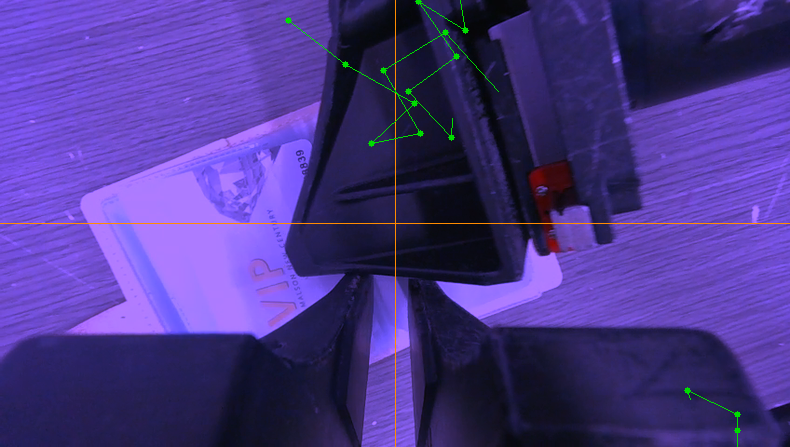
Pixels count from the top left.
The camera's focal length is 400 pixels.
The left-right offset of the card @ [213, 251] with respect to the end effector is 64 mm left.
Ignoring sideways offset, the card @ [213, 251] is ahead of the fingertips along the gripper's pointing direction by 6 mm.
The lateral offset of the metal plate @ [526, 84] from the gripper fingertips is 26 mm right.
